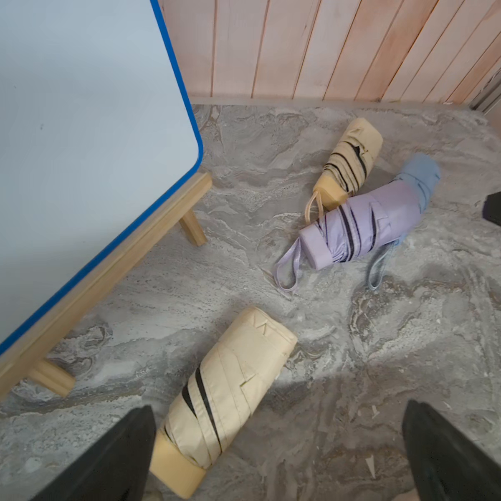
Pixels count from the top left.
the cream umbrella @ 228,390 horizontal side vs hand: left
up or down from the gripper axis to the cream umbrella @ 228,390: down
